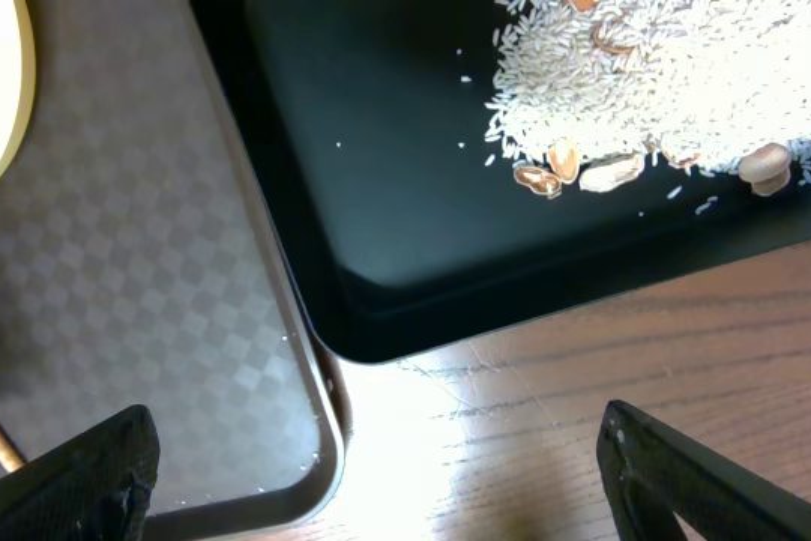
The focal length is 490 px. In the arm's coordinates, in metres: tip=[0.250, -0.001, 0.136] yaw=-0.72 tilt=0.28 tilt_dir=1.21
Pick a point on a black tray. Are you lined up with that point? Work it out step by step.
Black tray: pixel (437, 256)
Where the gripper would land: (399, 291)
Offset right in the image ≈ 0.017 m
Offset up in the image ≈ 0.018 m
Image right, in the arm's axes = (cos(yaw), sin(yaw)) = (cos(-0.72), sin(-0.72)) = (0.752, -0.659)
Image up, in the arm's axes = (-sin(yaw), cos(yaw)) = (0.659, 0.752)
Move = offset right × image right + offset up × image up = 0.017 × (0.752, -0.659) + 0.018 × (0.659, 0.752) = (0.025, 0.002) m
New position = tip + move = (0.250, -0.001) + (0.025, 0.002) = (0.275, 0.001) m
Distance to move = √(0.025² + 0.002²) = 0.025 m
Lined up (within 0.02 m)? 0.025 ≥ 0.02, so no
